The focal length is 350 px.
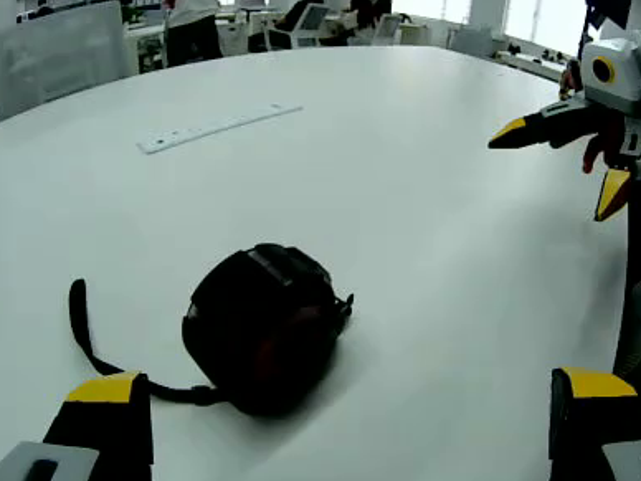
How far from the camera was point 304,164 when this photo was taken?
16.48 inches

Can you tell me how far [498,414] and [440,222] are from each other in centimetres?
20.0

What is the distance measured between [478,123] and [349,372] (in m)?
0.56

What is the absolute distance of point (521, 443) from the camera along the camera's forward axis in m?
0.16

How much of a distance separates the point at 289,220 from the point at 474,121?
18.13 inches

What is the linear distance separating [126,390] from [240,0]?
5287 mm

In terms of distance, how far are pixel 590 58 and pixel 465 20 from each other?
5.74 metres

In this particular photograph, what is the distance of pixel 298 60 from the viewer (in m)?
0.98

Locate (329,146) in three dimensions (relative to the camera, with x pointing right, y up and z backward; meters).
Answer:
(0.011, 0.127, -0.462)

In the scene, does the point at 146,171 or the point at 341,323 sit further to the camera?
the point at 146,171

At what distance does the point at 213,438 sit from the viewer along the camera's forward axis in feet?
0.55

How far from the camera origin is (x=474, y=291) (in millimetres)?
257

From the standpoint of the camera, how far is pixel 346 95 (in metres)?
0.68

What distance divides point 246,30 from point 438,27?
3.17m

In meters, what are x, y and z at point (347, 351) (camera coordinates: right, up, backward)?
(0.016, -0.072, -0.219)

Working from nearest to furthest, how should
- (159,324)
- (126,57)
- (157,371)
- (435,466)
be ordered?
1. (435,466)
2. (157,371)
3. (159,324)
4. (126,57)

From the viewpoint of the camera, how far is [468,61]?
1243 millimetres

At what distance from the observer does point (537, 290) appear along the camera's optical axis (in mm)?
254

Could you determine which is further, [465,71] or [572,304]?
[465,71]

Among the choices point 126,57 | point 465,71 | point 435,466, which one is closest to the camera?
point 435,466

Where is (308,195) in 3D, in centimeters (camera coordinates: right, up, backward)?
(-1.3, 4.6, -36.2)

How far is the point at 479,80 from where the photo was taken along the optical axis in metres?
0.94

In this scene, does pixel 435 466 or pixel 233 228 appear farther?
pixel 233 228
